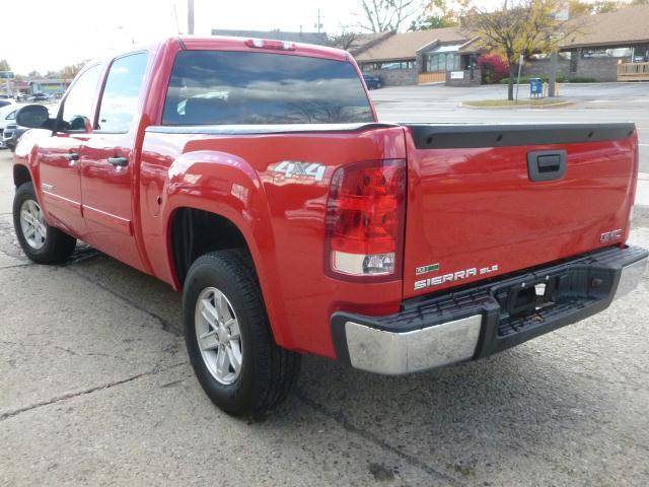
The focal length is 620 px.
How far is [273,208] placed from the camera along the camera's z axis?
256 centimetres

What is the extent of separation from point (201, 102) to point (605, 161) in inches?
91.9

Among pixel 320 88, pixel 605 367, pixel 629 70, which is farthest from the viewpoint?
pixel 629 70

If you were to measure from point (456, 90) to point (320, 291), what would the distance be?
44.7m

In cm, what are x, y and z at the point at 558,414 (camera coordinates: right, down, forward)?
(118, 86, 311)

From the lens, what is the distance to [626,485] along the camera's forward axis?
2553 mm

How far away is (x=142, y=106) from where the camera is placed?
3.74 metres

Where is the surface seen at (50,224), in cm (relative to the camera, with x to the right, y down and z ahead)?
(-240, -16, 540)

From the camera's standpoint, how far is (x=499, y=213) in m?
2.63

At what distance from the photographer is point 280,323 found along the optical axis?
265 cm

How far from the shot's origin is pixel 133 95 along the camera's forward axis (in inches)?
156

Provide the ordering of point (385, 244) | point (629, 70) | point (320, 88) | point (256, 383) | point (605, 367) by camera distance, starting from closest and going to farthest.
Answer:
point (385, 244) → point (256, 383) → point (605, 367) → point (320, 88) → point (629, 70)

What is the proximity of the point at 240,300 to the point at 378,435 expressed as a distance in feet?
3.03

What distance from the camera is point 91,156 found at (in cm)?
418

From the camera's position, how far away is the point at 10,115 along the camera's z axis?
17.7 m

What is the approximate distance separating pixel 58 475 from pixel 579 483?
2206 mm

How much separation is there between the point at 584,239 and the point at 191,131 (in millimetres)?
2071

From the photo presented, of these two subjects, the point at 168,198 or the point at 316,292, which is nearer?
the point at 316,292

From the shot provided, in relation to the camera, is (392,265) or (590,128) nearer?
(392,265)

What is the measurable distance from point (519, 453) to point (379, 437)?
0.64 m

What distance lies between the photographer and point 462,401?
3.26 metres

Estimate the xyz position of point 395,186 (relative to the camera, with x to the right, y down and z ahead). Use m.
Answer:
(0.26, -0.21, 2.29)

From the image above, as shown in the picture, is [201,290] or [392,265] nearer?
[392,265]
